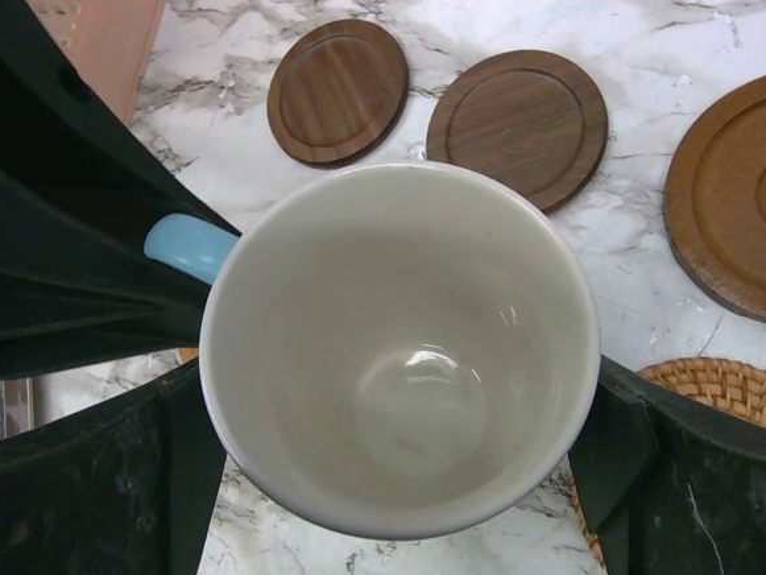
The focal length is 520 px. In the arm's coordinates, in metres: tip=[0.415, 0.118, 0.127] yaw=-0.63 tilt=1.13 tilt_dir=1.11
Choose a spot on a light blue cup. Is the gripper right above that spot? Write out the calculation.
Light blue cup: at (398, 344)
Spot straight below the gripper: (409, 353)
Gap right in the picture ~ -0.003 m
Gap up in the picture ~ 0.003 m
Picture right, in the arm's axes = (cos(yaw), sin(yaw)) = (cos(-0.63), sin(-0.63)) = (0.808, -0.589)
Picture up, in the arm's axes = (-sin(yaw), cos(yaw)) = (0.589, 0.808)
Move = gap right * picture right + gap up * picture up = -0.003 * (0.808, -0.589) + 0.003 * (0.589, 0.808) = (-0.001, 0.004) m
New position = tip + move = (0.415, 0.118) + (-0.001, 0.004) = (0.414, 0.122) m
Length of the move = sqrt((-0.001)**2 + 0.004**2) = 0.004 m
Lined up (within 0.02 m)? 0.004 < 0.02, so yes
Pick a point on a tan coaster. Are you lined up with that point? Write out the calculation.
Tan coaster: at (753, 178)
Spot straight below the gripper: (409, 353)
Gap right in the picture ~ 0.123 m
Gap up in the picture ~ 0.075 m
Picture right, in the arm's axes = (cos(yaw), sin(yaw)) = (cos(-0.63), sin(-0.63)) = (0.808, -0.589)
Picture up, in the arm's axes = (-sin(yaw), cos(yaw)) = (0.589, 0.808)
Move = gap right * picture right + gap up * picture up = 0.123 * (0.808, -0.589) + 0.075 * (0.589, 0.808) = (0.144, -0.012) m
New position = tip + move = (0.415, 0.118) + (0.144, -0.012) = (0.559, 0.106) m
Length of the move = sqrt(0.144**2 + (-0.012)**2) = 0.144 m
Lined up (within 0.02 m)? 0.144 >= 0.02, so no
